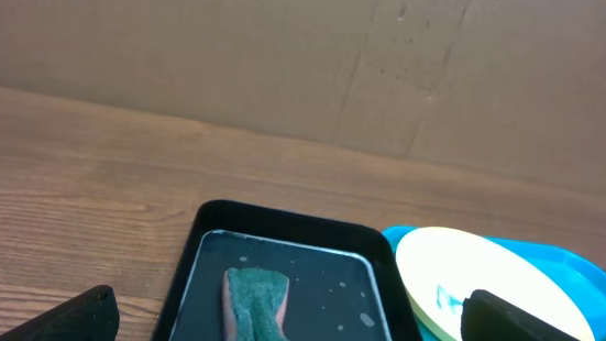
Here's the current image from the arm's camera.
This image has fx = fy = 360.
> point (4,136) vs point (499,336), which is further away
Use a full sentence.
Of the pair point (4,136) and point (499,336), the one farther out is point (4,136).
> Seen from the camera, which is farther off, point (372,251) or point (357,204)? Use a full sentence.
Seen from the camera, of point (372,251) and point (357,204) the further one is point (357,204).
> Range to point (10,66)? Use a full sentence.
By my estimate, point (10,66) is 52.6 centimetres from the camera.
> Find the distance between point (519,286) and the camera. Use a full sentence.
Along the camera's viewing axis, point (519,286) is 39.1 centimetres out.
> Calculate the distance from point (372,251) to point (4,136). Use a full sentence.
The Euclidean distance from point (372,251) to point (4,136) measures 45.4 centimetres.
> Tell me the distance from the camera to point (492,64). Use a full sentence.
The distance between the lens and point (492,64) is 60.4 centimetres.
